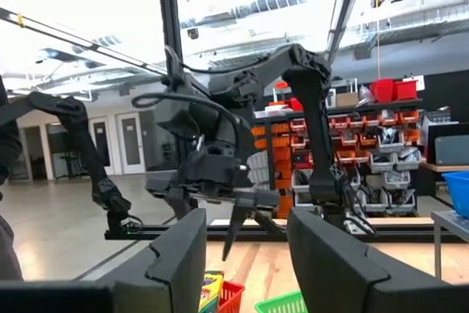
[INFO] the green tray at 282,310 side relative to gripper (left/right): right
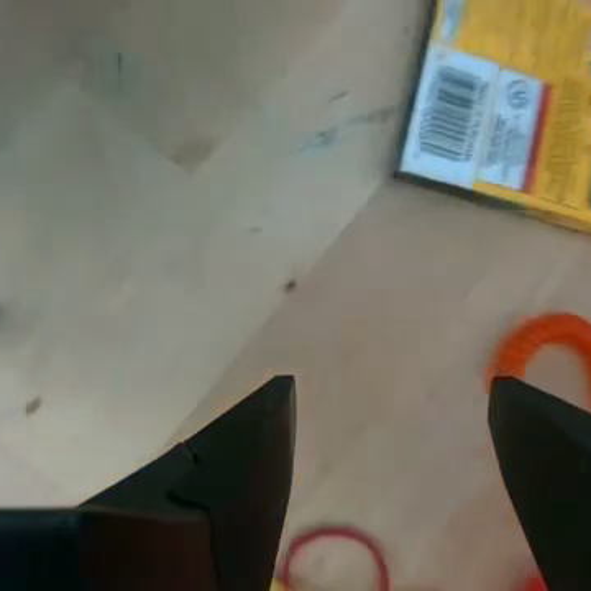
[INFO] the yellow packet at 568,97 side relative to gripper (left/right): right
